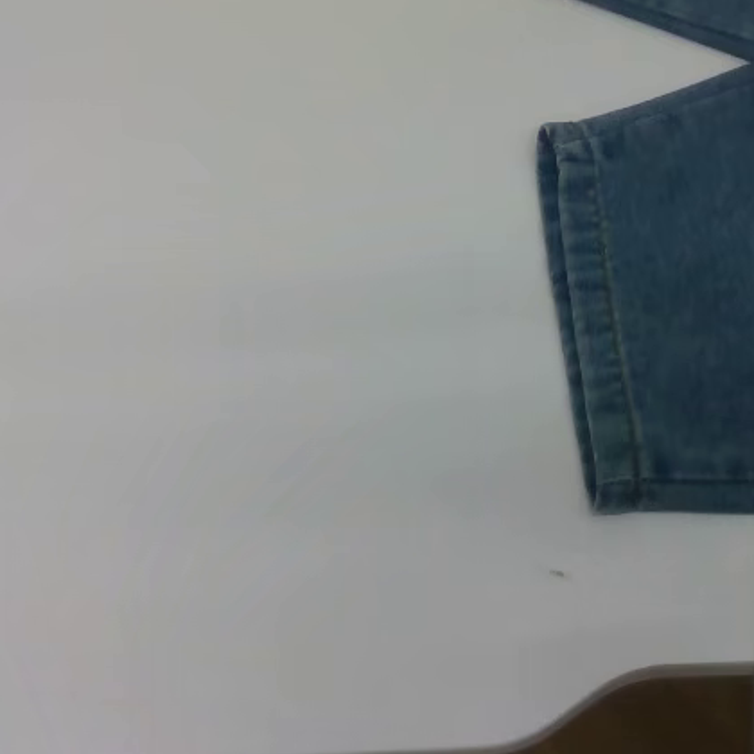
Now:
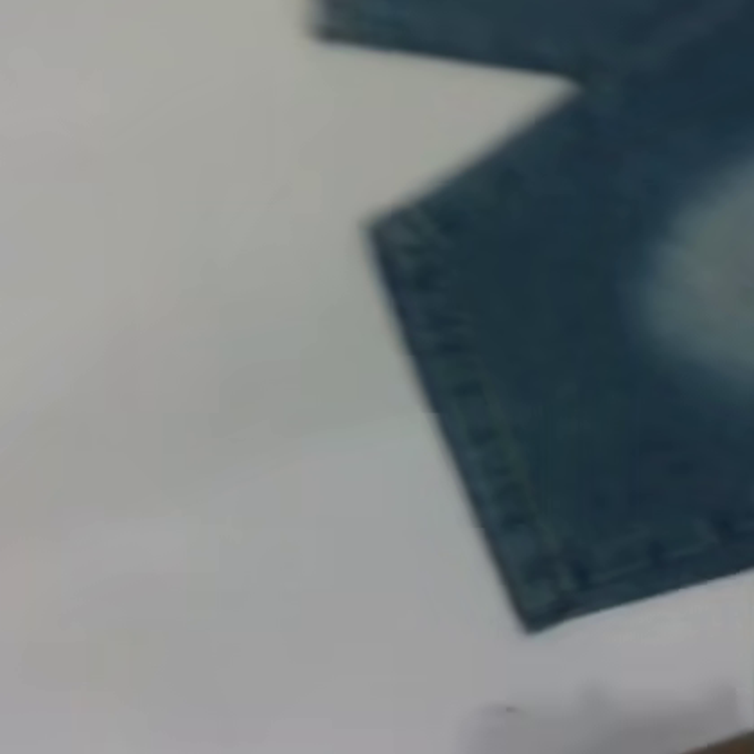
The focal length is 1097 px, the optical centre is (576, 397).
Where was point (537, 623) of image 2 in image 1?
[607, 504]
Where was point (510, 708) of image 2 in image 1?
[560, 575]
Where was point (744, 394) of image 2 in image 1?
out of view
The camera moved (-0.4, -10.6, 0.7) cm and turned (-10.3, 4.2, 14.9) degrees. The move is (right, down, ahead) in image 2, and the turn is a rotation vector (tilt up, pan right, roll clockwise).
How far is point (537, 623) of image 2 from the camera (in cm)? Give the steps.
Match in image 1: (607, 504)
Lens distortion: small
Without the rotation = (607, 504) rotated by (10.3, -4.2, -14.9) degrees = (528, 307)
Parallax in y = 307 − 623 = -316 px
Pixels from centre = 307 − 397 = -90 px
Depth = (focal length × move down − pixels from centre × move ahead) ÷ parallax = (1097 × (-10.6) − (-90) × 0.7) ÷ (-316) = (-11628.2 − (-63)) ÷ (-316) = -11565.2 ÷ (-316) = 36.6 cm
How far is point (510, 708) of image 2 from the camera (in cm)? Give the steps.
Match in image 1: (560, 575)
Lens distortion: small
Without the rotation = (560, 575) rotated by (10.3, -4.2, -14.9) degrees = (501, 387)
Parallax in y = 387 − 708 = -321 px
Pixels from centre = 387 − 397 = -10 px
Depth = (focal length × move down − pixels from centre × move ahead) ÷ parallax = (1097 × (-10.6) − (-10) × 0.7) ÷ (-321) = (-11628.2 − (-7)) ÷ (-321) = -11621.2 ÷ (-321) = 36.2 cm
